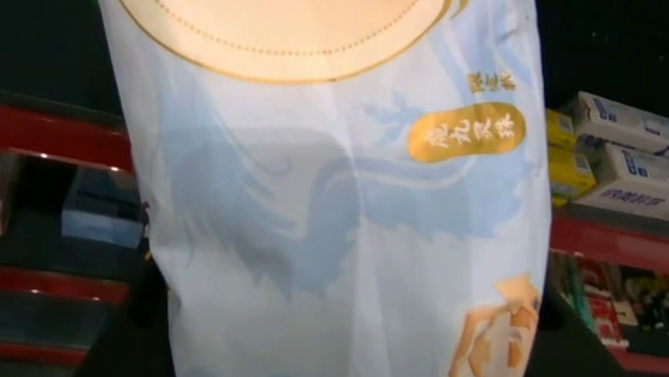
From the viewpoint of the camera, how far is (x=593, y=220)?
1.612 ft

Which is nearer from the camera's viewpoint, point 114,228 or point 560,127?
point 560,127

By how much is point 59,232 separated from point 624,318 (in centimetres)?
104.9

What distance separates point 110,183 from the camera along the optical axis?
27.18 inches

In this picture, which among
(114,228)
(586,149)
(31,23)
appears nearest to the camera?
(31,23)

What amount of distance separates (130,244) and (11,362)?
561 mm

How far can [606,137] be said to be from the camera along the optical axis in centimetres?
49.4

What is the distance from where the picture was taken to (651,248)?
0.517 m

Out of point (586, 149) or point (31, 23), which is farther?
point (586, 149)

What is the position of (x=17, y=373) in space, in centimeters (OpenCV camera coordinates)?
(-70.8, 41.3, 94.7)

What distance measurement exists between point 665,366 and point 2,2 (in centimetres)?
120.5

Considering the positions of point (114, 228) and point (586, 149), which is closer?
point (586, 149)

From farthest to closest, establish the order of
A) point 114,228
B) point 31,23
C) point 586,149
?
point 114,228, point 586,149, point 31,23

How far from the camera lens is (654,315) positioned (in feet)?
3.249

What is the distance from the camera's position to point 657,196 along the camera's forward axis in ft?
1.574

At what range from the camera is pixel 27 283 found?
0.644m

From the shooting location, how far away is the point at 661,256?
52.5 cm

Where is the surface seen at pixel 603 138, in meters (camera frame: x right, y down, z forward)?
(0.266, -0.049, 0.493)

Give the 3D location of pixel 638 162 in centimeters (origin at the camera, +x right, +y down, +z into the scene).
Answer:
(28.9, -2.4, 47.5)

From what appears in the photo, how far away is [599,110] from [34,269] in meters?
0.752

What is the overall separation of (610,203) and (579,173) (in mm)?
70

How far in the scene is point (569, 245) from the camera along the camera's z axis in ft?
1.621

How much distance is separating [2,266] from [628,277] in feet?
3.789
